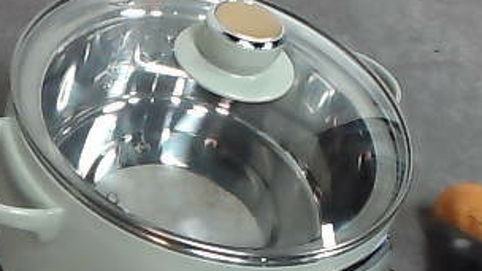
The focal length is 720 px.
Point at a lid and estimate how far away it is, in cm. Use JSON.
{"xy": [205, 119], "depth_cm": 52.8}
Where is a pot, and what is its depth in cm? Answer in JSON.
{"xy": [202, 175], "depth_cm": 55.2}
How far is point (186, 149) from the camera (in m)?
0.548
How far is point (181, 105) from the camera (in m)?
0.519
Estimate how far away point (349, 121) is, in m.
0.483
